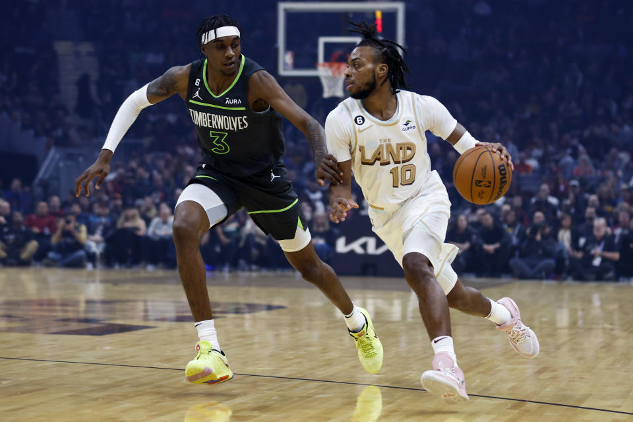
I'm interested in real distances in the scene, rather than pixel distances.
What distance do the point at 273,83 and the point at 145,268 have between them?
1071 cm

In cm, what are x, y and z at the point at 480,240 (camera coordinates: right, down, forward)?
(271, 48, 1333)

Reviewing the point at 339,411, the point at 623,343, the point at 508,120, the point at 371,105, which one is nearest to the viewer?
the point at 339,411

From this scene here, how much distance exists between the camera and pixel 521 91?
62.1 feet

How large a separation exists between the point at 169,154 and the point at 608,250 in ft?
29.6

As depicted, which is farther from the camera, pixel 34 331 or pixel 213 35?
pixel 34 331

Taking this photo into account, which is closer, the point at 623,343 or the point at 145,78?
the point at 623,343

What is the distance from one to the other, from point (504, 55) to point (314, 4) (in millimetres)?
8206

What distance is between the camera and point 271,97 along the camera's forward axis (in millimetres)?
4562

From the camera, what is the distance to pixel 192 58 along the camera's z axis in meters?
20.5

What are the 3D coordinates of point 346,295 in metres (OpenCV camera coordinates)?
(0.19, 0.53, 5.06)

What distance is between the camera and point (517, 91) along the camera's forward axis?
1894 cm

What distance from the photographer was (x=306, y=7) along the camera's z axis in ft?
42.1

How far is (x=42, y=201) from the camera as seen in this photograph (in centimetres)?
1558

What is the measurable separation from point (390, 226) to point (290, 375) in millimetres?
1039

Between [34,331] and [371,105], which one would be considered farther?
[34,331]

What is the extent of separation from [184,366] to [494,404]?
1.98m

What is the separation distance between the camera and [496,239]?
43.6ft

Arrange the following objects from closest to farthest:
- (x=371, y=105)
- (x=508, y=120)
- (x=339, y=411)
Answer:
(x=339, y=411) → (x=371, y=105) → (x=508, y=120)

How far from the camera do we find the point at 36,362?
16.4 ft

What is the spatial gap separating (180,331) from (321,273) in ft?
7.13

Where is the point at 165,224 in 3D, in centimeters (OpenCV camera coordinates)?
(-274, 25, 1466)

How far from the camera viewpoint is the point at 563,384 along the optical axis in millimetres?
4453
